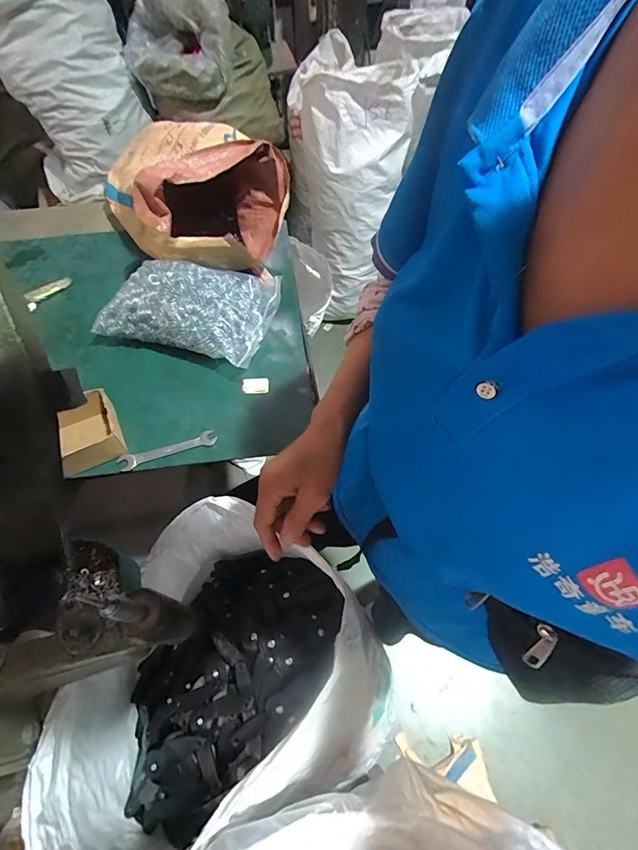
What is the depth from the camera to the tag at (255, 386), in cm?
67.3
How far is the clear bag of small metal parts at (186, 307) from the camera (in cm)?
68.8
